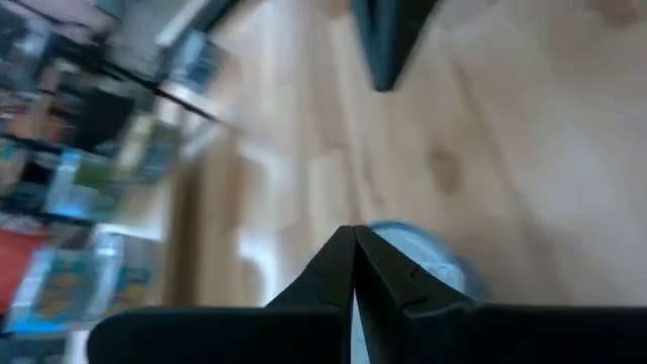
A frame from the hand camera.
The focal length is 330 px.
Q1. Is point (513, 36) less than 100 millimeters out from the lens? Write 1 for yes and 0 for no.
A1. 0

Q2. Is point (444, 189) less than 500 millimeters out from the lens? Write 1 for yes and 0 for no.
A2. 1

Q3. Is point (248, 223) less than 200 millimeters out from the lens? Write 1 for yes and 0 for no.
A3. 0

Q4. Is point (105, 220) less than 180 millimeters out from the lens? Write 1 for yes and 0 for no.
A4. 0

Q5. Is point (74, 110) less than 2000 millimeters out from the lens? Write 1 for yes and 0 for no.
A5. 0

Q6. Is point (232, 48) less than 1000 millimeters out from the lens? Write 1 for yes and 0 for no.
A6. 1

